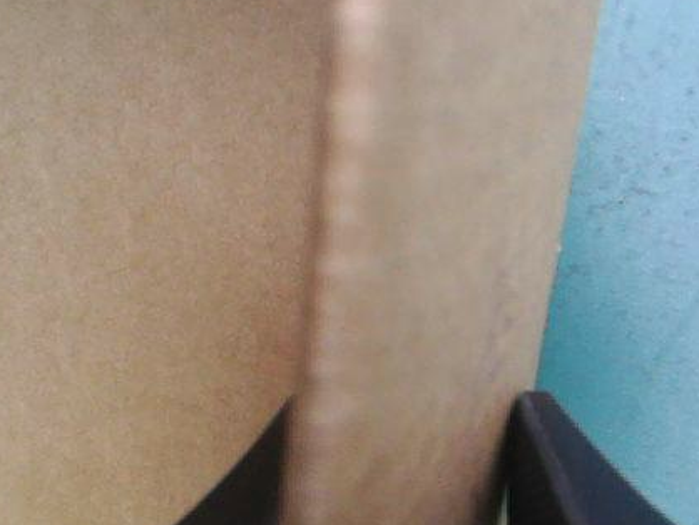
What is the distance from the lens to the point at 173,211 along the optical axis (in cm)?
17.0

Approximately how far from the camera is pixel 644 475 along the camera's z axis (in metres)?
0.257

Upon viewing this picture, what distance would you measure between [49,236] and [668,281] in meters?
0.179

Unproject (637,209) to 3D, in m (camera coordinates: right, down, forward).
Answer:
(0.091, -0.017, 0.254)

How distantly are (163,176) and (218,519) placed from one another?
3.77 inches

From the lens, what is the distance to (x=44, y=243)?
0.593 feet

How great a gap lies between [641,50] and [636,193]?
45mm

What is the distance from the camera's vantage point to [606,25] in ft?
0.833

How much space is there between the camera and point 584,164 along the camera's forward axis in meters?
0.258

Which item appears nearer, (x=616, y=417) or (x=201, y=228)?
(x=201, y=228)

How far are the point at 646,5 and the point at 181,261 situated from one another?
16.9cm

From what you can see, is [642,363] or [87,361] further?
[642,363]

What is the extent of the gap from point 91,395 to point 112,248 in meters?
0.034

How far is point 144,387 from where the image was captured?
18.1cm

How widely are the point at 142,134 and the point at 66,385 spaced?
59 millimetres

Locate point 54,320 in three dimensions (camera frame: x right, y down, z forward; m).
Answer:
(-0.063, 0.012, 0.184)

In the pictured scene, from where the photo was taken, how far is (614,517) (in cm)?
8.4

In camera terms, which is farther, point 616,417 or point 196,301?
point 616,417

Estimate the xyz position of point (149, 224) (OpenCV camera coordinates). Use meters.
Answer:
(-0.041, -0.008, 0.172)

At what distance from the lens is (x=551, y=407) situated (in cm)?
11.3

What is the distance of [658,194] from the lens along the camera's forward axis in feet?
0.830
